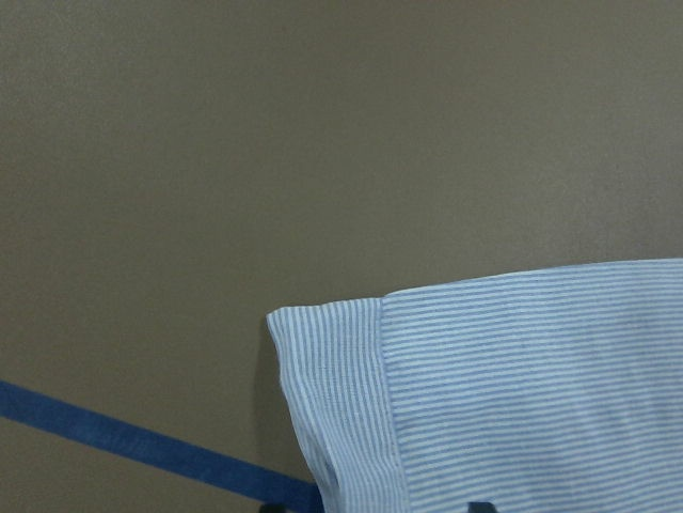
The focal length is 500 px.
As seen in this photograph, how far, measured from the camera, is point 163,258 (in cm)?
17.8

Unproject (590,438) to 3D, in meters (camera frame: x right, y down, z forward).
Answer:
(0.094, 0.068, 0.187)

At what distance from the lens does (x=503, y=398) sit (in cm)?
18.4

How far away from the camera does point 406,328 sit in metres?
0.184

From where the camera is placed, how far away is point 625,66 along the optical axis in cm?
24.7

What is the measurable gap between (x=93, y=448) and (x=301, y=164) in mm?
123

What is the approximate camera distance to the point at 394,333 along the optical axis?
182 mm

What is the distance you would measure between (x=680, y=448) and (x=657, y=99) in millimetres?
164

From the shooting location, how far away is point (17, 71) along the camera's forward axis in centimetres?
18.6

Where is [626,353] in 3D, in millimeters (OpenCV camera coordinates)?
(116, 38, 201)

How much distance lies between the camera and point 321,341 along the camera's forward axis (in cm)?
17.1

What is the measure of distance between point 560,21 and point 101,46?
0.698 feet

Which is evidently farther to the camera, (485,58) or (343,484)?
(485,58)

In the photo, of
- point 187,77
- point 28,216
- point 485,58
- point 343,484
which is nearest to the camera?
point 343,484

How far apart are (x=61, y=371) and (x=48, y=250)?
0.042 meters

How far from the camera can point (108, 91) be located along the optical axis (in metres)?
0.191

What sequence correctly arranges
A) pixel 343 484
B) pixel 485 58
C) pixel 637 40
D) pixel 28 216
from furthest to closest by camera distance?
pixel 637 40
pixel 485 58
pixel 28 216
pixel 343 484

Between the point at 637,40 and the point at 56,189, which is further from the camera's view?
the point at 637,40

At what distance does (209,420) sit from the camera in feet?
0.546

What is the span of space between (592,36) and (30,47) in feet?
0.834

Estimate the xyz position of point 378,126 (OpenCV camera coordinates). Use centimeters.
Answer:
(1.5, -5.6, 21.0)

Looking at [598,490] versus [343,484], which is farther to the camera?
[598,490]

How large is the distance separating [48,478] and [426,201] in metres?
0.164
